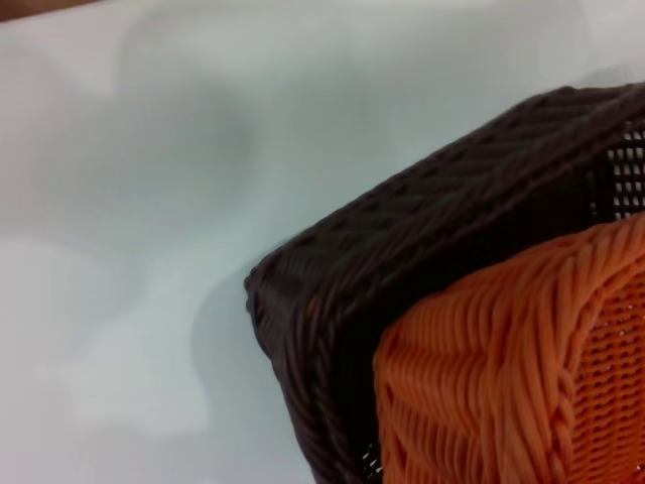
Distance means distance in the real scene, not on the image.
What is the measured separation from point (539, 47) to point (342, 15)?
0.13m

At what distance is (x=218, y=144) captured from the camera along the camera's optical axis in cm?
27.9

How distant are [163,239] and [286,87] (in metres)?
0.09

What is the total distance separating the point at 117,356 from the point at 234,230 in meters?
0.08

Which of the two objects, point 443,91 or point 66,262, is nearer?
point 66,262

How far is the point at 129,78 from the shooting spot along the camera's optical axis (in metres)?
0.26

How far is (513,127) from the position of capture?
1.071 feet

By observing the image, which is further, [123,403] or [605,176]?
[605,176]

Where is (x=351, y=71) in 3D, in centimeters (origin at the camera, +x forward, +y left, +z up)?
(30.3, -1.1, 8.5)

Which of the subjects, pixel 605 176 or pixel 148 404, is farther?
pixel 605 176

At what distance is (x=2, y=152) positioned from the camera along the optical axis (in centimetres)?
23.8

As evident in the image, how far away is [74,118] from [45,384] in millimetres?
113

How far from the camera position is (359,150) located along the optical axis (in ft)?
1.03

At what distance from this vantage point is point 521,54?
1.158 feet

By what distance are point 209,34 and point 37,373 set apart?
16.2 centimetres

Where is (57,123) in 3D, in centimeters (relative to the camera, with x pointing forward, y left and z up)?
(24.5, 10.8, 4.8)

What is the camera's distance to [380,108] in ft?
1.03

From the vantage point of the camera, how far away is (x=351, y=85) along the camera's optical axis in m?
0.30

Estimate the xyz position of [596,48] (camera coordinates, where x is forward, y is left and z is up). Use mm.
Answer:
(380, -164, 120)

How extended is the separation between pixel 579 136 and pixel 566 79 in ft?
0.39

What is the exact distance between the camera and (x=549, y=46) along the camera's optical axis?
362 millimetres
